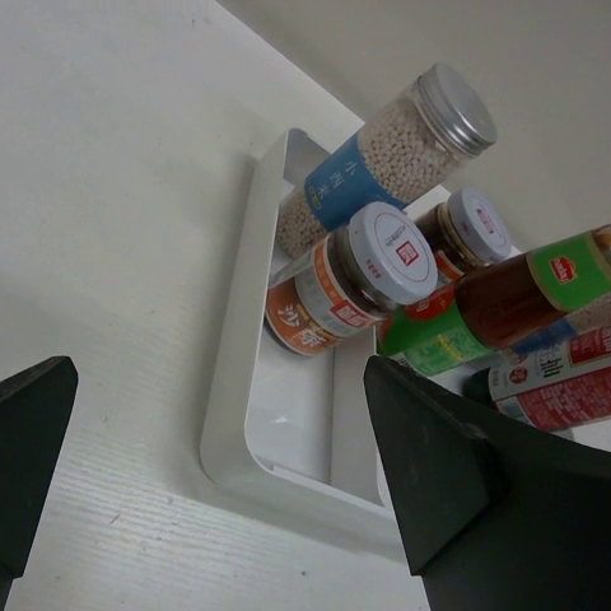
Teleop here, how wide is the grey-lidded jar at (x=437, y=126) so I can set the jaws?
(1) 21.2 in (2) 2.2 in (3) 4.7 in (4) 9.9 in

(2) 2.2 in

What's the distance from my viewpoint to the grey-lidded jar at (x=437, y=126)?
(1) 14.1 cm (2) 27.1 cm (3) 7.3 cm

(2) 27.1 cm

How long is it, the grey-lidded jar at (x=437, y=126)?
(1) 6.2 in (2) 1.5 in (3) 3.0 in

(1) 6.2 in

